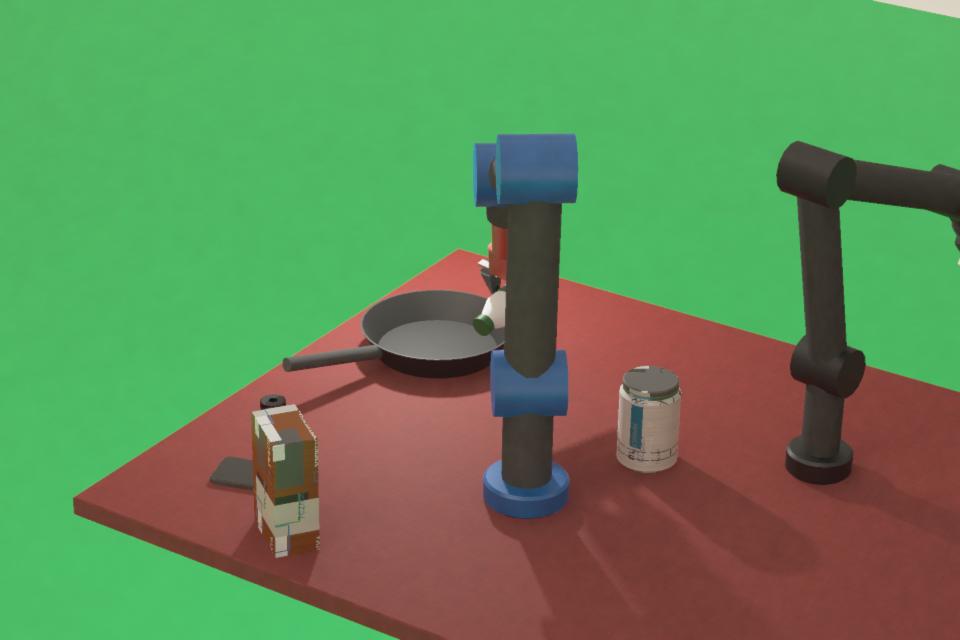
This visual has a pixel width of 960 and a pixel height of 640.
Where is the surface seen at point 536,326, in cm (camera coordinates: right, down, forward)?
(7.5, 0.9, 309.0)

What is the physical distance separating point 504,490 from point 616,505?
0.530 feet

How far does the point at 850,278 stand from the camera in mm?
5913

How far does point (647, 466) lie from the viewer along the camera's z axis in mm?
3308

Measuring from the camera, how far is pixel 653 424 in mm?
3277

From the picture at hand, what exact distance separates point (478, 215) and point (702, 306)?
0.76m

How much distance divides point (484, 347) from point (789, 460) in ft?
1.86

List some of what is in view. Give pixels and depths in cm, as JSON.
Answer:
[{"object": "jar", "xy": [648, 419], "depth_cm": 327.4}, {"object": "pan", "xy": [418, 336], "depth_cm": 367.7}]

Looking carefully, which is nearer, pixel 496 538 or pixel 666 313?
pixel 496 538

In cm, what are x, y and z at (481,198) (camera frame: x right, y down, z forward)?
(0.2, -17.0, 326.6)

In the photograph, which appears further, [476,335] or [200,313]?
[200,313]

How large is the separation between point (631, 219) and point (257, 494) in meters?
3.19

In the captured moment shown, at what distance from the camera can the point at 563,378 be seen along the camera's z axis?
3.13m

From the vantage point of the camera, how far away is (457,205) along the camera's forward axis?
20.598 feet

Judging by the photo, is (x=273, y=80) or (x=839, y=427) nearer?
(x=839, y=427)

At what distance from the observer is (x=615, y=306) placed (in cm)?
379.2

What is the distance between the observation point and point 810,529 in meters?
3.19

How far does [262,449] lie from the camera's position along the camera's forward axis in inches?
121.40
